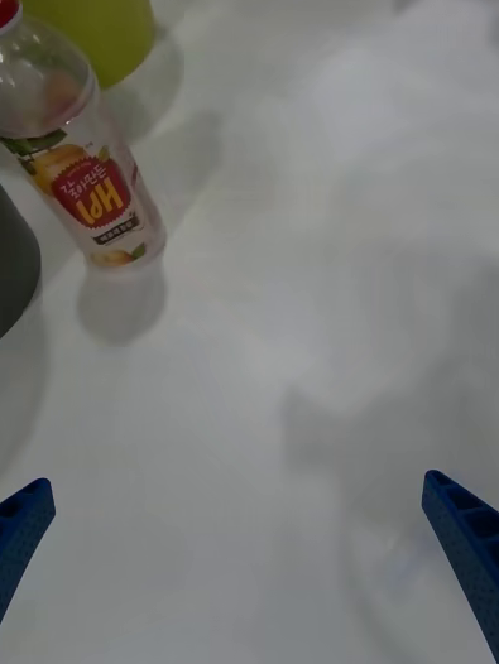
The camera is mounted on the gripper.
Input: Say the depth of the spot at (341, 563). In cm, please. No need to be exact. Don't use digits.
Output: Twenty-nine centimetres
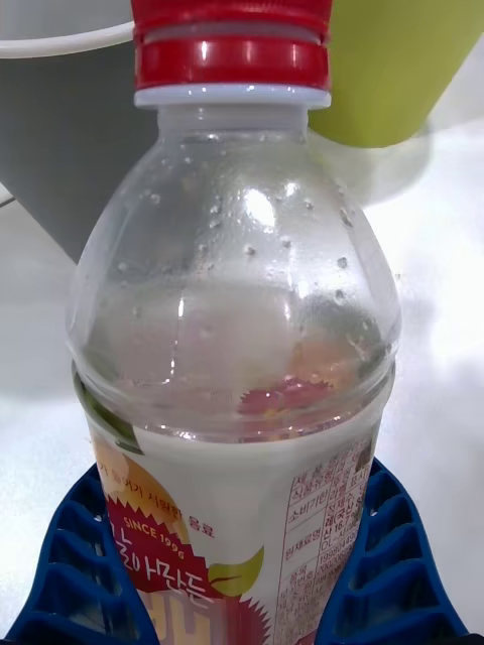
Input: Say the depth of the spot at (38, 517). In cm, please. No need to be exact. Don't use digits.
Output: Twenty-eight centimetres
